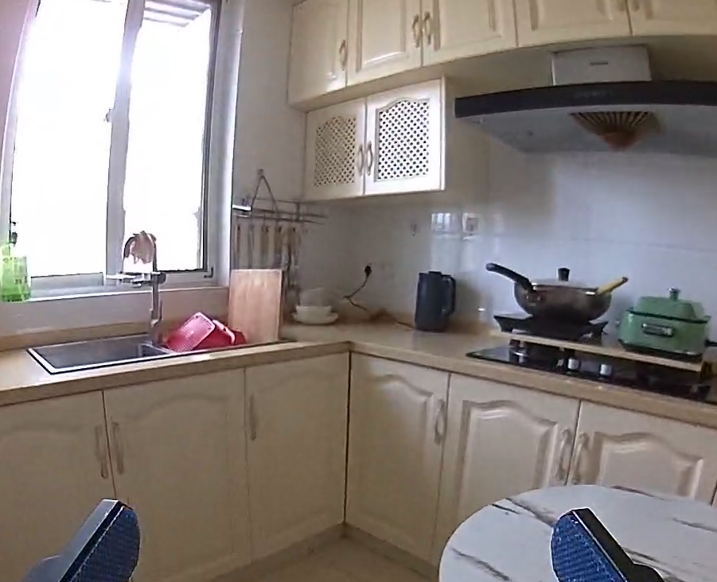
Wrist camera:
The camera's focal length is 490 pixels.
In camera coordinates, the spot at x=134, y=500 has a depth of 1.18 m.
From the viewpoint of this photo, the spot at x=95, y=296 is 1.61 m away.
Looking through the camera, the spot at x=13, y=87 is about 1.35 m away.
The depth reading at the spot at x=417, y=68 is 1.76 m.
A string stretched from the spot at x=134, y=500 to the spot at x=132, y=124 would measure 1.45 m.
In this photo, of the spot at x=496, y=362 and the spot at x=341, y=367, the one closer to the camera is the spot at x=496, y=362.
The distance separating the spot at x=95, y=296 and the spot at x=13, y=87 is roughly 0.86 m.
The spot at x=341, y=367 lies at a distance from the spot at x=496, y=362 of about 0.57 m.
